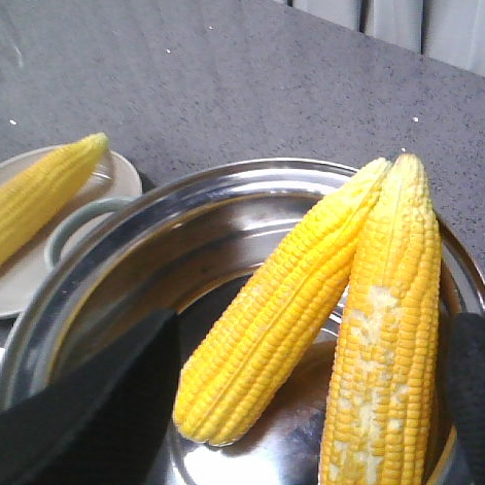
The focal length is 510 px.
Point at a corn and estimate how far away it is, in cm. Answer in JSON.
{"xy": [374, 443], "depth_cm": 23.6}
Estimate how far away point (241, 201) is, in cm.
31.7
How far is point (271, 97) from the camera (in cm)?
58.7
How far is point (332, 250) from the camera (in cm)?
26.6
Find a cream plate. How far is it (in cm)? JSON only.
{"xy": [16, 279], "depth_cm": 44.8}
